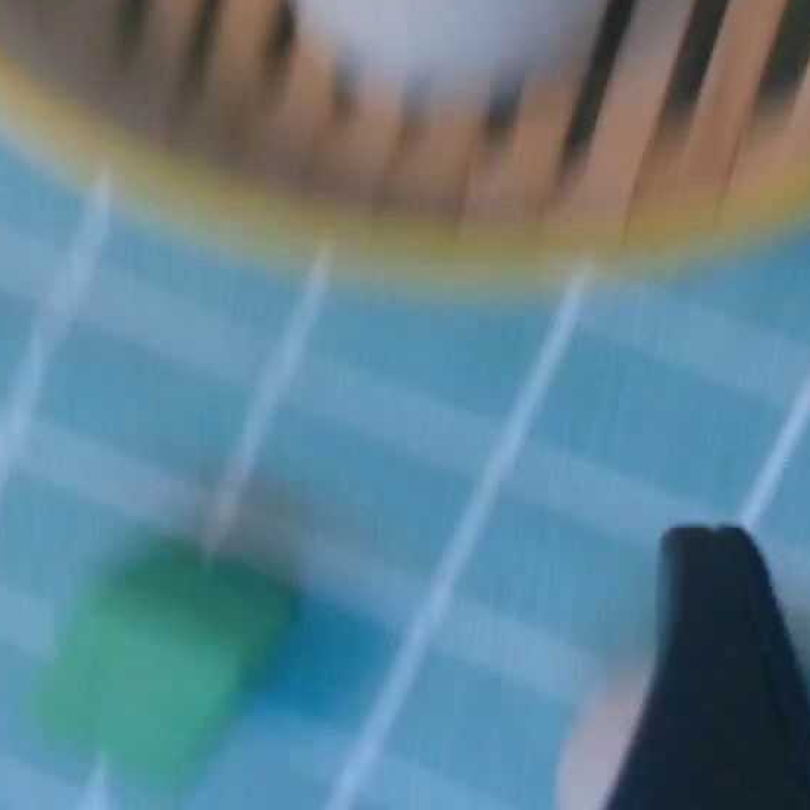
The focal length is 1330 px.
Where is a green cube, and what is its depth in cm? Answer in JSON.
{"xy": [172, 638], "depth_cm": 24.6}
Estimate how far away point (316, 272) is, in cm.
26.6
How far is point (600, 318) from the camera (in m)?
0.26
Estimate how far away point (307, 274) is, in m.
0.27
